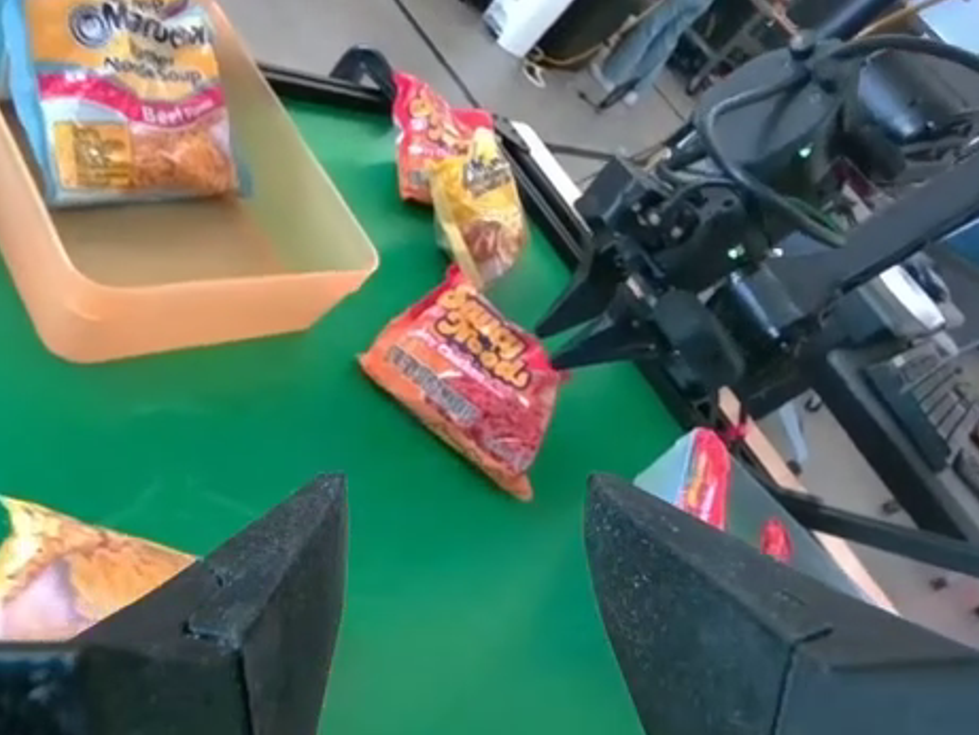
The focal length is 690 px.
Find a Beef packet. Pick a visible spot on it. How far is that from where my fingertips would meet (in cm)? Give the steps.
Where the fingertips would meet: pixel (468, 503), depth ≈ 11.0 cm
Beef packet: pixel (105, 56), depth ≈ 37.2 cm
Forward = object depth - fingertip depth = 37.2 - 11.0 = 26.2 cm
Right of the fingertips ≈ -17.3 cm
Down from the fingertips ≈ -19.7 cm
Total distance = √(forward² + right² + down²) = √(26.2² + (-17.3)² + (-19.7)²) = 37.1 cm
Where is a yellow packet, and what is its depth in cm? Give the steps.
Pixel: (476, 204)
Opposite edges: (461, 153), (495, 278)
Size in the image = √((495 - 461)² + (278 - 153)²) = 130 px
Actual size ≈ 10.5 cm
Depth = focal length × actual size / size in the image = 690 × 10.5 / 130 = 55.7 cm
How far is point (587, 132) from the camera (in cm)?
384.1
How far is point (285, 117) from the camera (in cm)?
43.4
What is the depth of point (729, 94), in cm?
37.3
